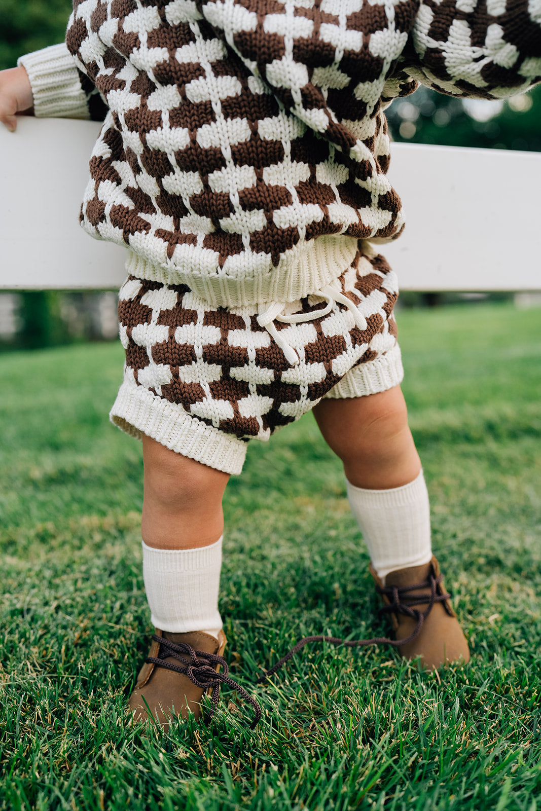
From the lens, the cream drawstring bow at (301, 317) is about 33 inches away.
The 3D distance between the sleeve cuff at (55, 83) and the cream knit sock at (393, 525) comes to 23 inches.
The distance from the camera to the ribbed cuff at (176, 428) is 33 inches.
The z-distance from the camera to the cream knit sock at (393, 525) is 37 inches.
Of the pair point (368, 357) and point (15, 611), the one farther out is point (15, 611).
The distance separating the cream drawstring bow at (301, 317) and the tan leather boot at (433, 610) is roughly 14 inches.
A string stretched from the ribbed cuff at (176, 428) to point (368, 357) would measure 8 inches.
